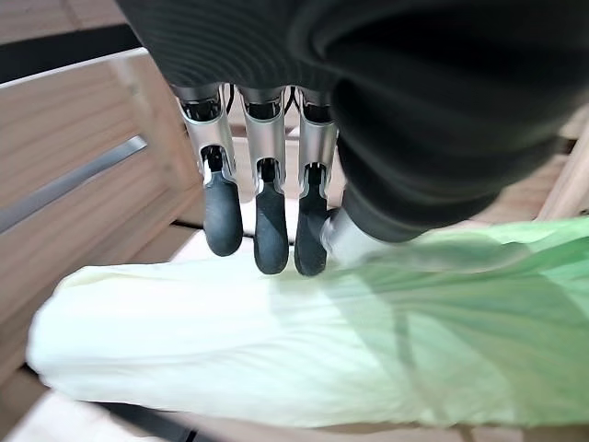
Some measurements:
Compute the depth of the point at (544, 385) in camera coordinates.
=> 14.6 centimetres
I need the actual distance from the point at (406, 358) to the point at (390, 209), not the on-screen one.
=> 11.1 centimetres
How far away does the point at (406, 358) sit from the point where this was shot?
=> 15.0 centimetres
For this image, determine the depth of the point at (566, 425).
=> 14.1 centimetres
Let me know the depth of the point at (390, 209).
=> 7.0 centimetres
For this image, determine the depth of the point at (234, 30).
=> 6.1 centimetres
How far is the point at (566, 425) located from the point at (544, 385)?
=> 2.1 centimetres
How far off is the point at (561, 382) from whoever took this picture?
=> 14.5 centimetres
